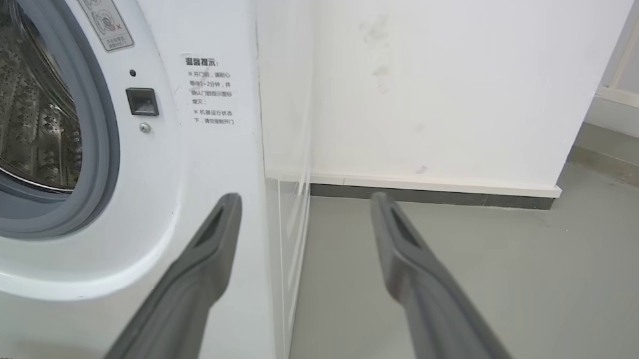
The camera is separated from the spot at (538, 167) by 90.6 cm.
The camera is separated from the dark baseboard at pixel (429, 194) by 96.5 cm.
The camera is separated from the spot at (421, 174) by 93.8 cm.
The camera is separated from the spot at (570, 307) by 68.2 cm.
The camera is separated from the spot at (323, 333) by 61.9 cm.
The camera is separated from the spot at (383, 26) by 75.9 cm.
